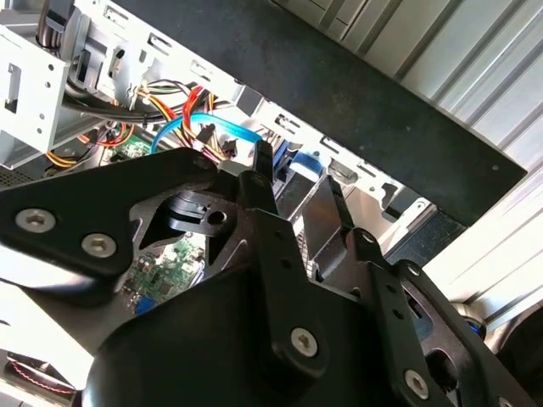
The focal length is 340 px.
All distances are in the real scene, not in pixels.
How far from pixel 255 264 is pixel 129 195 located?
0.036 metres

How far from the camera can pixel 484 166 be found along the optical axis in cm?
15.0

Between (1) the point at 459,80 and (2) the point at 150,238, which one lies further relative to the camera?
(1) the point at 459,80

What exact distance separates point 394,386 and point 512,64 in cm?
31.6

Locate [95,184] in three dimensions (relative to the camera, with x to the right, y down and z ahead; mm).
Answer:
(-42, -4, 81)

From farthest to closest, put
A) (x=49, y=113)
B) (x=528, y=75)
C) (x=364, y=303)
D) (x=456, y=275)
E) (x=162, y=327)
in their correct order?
(x=456, y=275) > (x=528, y=75) > (x=49, y=113) > (x=364, y=303) > (x=162, y=327)

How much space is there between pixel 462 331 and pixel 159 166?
102mm

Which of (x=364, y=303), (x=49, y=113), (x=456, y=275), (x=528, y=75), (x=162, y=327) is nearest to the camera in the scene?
(x=162, y=327)

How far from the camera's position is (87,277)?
0.207 feet

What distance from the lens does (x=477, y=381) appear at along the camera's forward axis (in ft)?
0.273

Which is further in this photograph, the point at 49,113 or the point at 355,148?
the point at 49,113

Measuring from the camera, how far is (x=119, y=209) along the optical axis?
0.078m

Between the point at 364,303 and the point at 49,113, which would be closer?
the point at 364,303

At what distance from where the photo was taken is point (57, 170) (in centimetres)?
36.7

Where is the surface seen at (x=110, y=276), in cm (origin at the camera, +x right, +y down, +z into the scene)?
(-3.1, 1.5, 6.5)

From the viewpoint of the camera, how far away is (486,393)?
0.079m

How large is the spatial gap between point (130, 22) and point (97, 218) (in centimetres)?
11.5

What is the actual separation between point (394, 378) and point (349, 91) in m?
0.113

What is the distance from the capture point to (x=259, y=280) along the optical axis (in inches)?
2.98

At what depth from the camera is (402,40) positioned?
11.07 inches

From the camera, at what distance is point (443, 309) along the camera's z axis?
10.6cm

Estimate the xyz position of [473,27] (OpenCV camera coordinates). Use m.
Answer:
(0.165, -0.142, 0.270)

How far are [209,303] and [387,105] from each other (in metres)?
0.115
